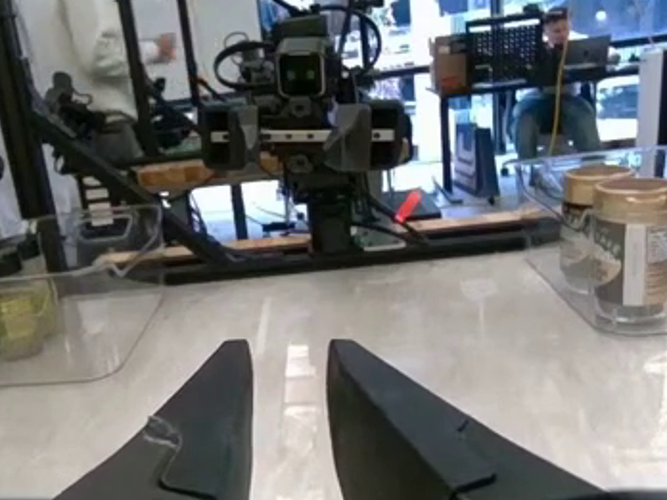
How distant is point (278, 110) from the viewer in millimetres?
593

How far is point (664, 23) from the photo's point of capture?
12.683ft

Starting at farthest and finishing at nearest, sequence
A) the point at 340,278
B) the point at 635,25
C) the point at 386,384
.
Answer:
the point at 635,25 > the point at 340,278 > the point at 386,384

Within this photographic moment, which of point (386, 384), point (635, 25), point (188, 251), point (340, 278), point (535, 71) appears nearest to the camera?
point (386, 384)

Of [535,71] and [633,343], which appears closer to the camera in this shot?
[633,343]

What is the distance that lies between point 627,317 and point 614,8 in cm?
380.7

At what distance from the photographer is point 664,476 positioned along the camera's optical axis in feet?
1.24

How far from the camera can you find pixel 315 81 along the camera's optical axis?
58.6 cm

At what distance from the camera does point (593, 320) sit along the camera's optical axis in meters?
0.57

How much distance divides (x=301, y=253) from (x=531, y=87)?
2.99m

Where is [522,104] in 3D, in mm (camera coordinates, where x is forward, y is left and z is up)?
(3518, -984, 775)

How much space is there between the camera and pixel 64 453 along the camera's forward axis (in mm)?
429

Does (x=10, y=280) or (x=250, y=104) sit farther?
(x=250, y=104)

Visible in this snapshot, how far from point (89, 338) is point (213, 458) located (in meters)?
0.50

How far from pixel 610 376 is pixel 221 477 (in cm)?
47.8

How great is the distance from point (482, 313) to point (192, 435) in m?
0.56

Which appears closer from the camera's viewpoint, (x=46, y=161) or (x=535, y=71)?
(x=46, y=161)

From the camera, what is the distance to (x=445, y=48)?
11.484 feet

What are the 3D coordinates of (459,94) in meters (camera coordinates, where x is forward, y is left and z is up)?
(3.527, -0.659, 0.839)

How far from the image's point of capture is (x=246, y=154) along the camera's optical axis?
1.909 feet

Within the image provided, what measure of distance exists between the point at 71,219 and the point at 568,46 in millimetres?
3315

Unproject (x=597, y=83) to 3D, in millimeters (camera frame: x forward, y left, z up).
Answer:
(3514, -1357, 872)

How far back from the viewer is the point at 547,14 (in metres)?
3.43
